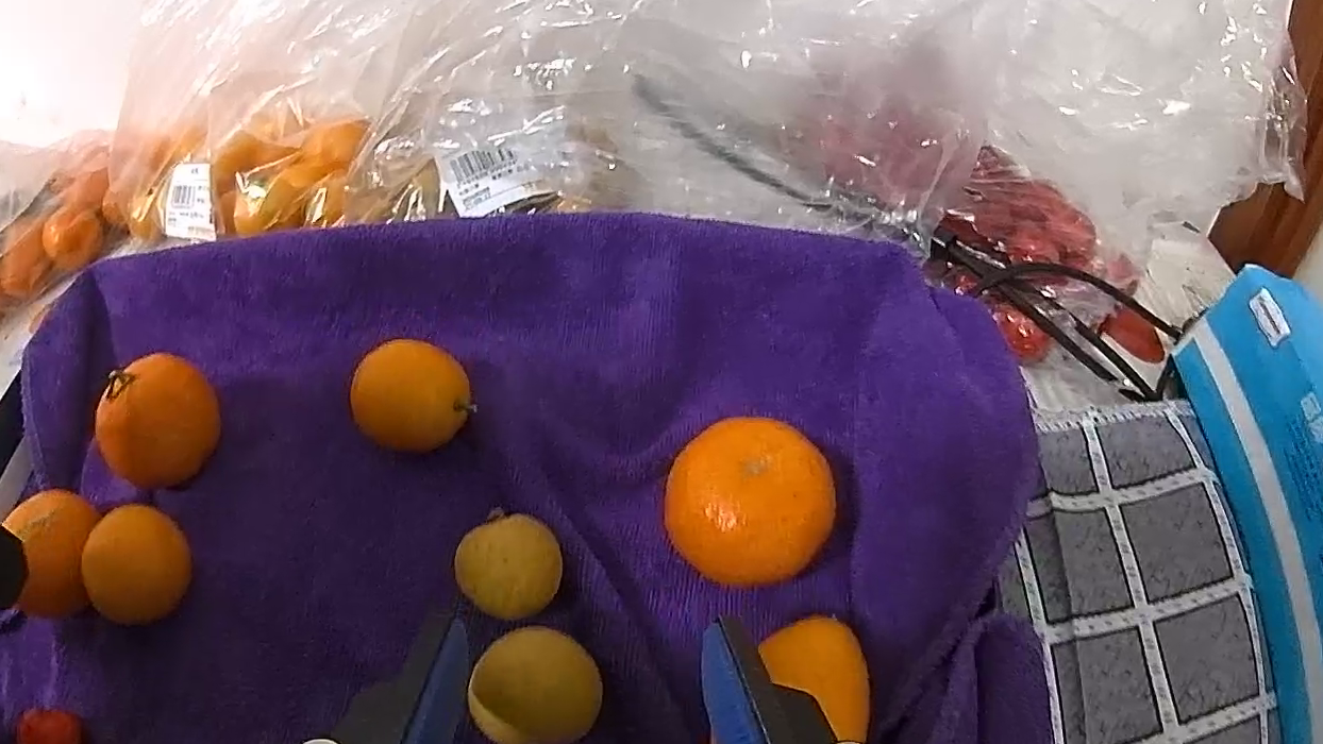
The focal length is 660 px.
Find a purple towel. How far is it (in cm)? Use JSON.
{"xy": [604, 339], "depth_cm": 19.1}
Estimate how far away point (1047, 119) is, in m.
0.205
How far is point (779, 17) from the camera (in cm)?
14.5
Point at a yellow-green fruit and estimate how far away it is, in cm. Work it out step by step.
Pixel: (509, 560)
Opposite edges: (463, 591), (557, 544)
Span in pixels = sqrt((557 - 463)^2 + (591 - 544)^2) = 105 px
Physical span ≈ 2.4 cm
Distance = focal length * physical span / span in pixels = 660 * 2.4 / 105 = 15.1 cm
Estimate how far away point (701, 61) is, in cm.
16.8
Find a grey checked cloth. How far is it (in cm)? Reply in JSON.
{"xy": [1118, 585], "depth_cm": 14.2}
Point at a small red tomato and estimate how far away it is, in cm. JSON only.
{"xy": [49, 738], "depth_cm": 12.0}
